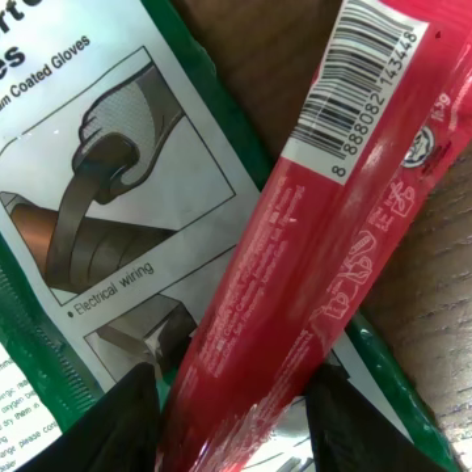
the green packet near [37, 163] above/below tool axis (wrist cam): Up by 4 cm
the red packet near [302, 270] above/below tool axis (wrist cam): Up by 3 cm
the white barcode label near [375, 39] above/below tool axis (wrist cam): Up by 7 cm
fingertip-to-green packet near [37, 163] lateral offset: Left by 4 cm
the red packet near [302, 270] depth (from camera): 7 cm
